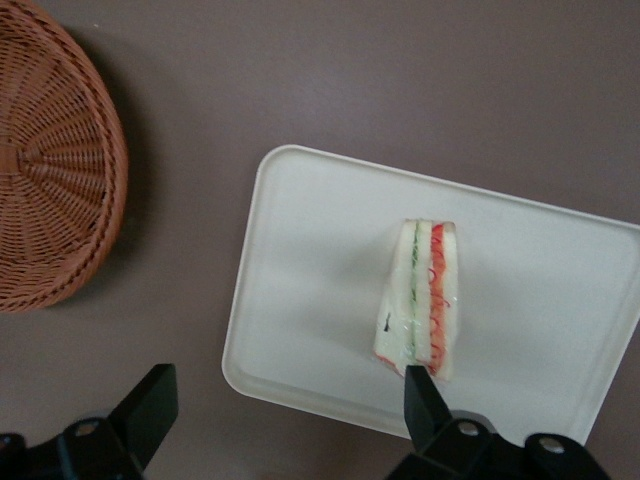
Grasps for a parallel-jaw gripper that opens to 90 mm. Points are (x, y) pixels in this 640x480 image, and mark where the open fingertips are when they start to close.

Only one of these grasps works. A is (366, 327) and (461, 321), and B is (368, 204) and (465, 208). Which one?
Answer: A

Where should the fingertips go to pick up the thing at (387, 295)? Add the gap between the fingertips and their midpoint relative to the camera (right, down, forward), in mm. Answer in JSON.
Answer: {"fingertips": [[372, 295], [463, 299]], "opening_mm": 85, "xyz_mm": [90, 50, 368]}

